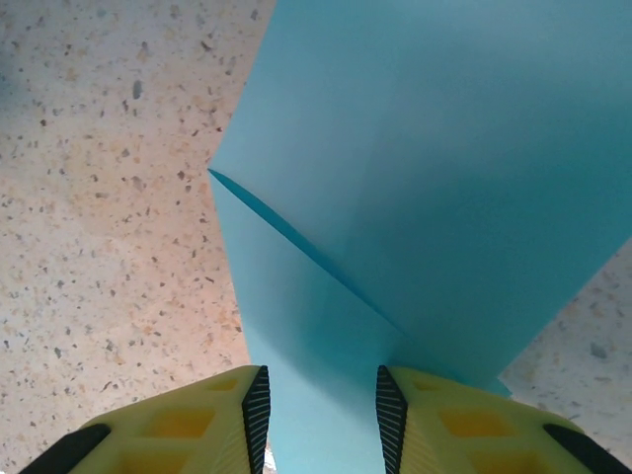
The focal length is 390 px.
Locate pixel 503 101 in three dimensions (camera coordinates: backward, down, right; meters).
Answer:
(-0.088, -0.032, 0.042)

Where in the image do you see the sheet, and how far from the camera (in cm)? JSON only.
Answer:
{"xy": [444, 177], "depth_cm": 9.4}

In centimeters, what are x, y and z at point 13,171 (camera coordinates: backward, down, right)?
(-14.0, -2.6, -11.1)

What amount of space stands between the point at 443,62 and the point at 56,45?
121 mm

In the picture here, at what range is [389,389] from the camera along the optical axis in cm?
8.0

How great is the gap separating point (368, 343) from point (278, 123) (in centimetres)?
6.5

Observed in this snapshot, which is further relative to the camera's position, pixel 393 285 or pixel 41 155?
pixel 41 155

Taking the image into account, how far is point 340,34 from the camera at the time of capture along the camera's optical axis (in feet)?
0.318

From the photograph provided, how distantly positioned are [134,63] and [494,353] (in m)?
0.132

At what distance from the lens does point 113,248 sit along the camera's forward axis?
0.432ft

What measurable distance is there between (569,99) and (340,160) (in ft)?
0.175

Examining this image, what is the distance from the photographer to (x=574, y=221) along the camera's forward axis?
0.287 feet

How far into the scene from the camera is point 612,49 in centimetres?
8.0

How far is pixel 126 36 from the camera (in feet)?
0.380

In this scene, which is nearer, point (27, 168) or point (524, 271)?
point (524, 271)

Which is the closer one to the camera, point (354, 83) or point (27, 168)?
point (354, 83)

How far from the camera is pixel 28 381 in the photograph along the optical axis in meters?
0.158

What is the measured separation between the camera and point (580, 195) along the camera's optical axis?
86 mm
